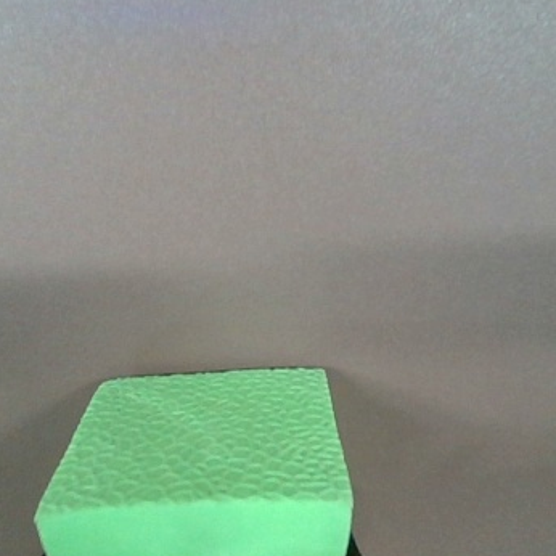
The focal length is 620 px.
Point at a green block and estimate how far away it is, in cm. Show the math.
Pixel: (195, 508)
Opposite edges: (37, 525), (349, 525)
Apparent size = 349 − 37 = 312 px
Actual size ≈ 5.7 cm
Distance from the camera = focal length × actual size ÷ apparent size = 620 × 5.7 ÷ 312 = 11.3 cm
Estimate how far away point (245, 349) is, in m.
0.173
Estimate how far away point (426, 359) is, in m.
0.174
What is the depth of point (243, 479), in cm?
11.7
